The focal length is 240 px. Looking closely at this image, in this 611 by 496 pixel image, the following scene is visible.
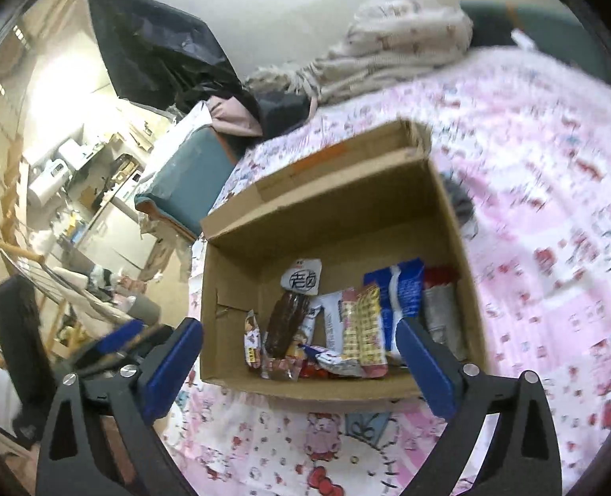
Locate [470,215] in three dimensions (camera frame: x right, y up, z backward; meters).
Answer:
(0.216, 0.042, -0.264)

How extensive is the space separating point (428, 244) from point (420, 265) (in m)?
0.052

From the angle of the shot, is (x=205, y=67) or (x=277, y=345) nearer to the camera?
(x=277, y=345)

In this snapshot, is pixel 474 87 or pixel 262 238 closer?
pixel 262 238

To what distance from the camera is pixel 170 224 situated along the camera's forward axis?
57.9cm

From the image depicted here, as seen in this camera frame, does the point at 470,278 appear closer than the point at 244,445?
Yes

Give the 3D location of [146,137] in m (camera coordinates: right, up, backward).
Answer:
(-2.065, 1.452, -2.454)

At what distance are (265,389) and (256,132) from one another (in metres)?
0.929

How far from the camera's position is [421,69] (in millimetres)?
629

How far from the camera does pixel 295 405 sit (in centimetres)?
25.5

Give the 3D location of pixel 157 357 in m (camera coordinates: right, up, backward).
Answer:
(-0.057, -0.042, -0.075)

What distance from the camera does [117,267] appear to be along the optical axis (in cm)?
195.7

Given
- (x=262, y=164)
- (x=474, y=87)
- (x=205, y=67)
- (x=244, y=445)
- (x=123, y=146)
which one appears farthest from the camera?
(x=123, y=146)

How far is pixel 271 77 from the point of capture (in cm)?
90.2

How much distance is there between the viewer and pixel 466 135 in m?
0.340

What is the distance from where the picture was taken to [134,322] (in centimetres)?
20.3

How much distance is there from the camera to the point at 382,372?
20.1 centimetres

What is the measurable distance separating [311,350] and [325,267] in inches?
4.37

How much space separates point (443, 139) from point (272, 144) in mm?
614

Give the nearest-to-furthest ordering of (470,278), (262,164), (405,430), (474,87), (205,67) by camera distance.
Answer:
(470,278)
(405,430)
(474,87)
(262,164)
(205,67)

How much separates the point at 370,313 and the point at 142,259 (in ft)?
9.140

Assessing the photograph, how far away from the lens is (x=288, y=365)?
0.250 metres

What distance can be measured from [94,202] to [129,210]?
0.578 metres
